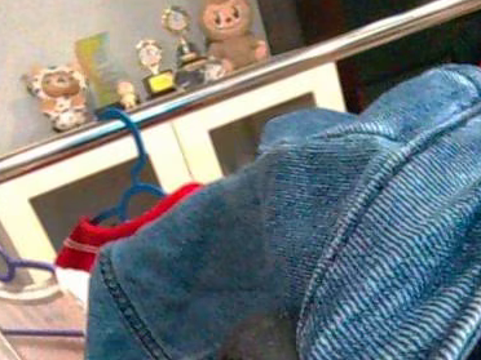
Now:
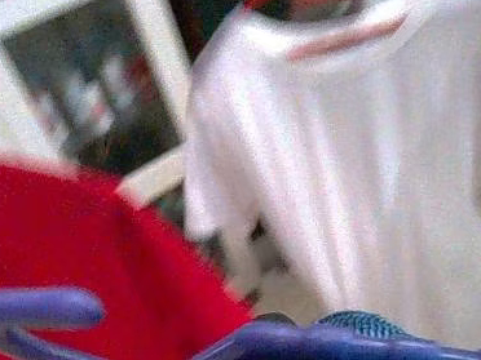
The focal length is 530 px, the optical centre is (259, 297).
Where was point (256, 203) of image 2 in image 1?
hidden
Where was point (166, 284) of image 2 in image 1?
hidden
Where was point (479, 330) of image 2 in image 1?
out of view
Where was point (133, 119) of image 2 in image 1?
hidden
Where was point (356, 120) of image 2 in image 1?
out of view
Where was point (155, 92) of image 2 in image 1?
hidden
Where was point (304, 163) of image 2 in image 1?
hidden
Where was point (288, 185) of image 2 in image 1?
hidden
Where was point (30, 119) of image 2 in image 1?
hidden
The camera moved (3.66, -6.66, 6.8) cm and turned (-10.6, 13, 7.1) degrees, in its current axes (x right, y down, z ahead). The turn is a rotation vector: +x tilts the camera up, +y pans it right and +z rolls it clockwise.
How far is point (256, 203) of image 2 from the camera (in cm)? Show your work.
Same point in image 1: hidden, so can't triangulate
Depth ≈ 70.6 cm
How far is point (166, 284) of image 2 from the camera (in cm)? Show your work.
Same point in image 1: hidden, so can't triangulate
Depth ≈ 37.8 cm
